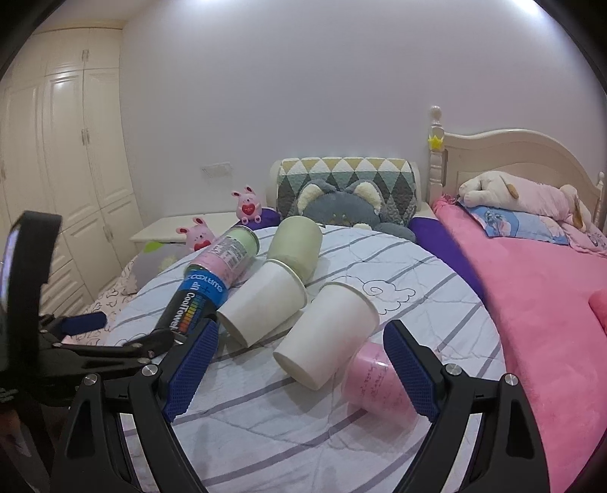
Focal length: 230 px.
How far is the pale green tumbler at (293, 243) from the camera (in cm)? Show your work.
Physical size ~ 7.4 cm
Opposite edges: (274, 234), (318, 256)
Apparent size = sqrt((318 - 274)**2 + (256 - 234)**2) = 49 px
Distance = focal length * physical size / apparent size = 230 * 7.4 / 49 = 34.7 cm
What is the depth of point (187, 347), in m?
0.084
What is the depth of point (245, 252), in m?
0.356
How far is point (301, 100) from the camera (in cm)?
101.8
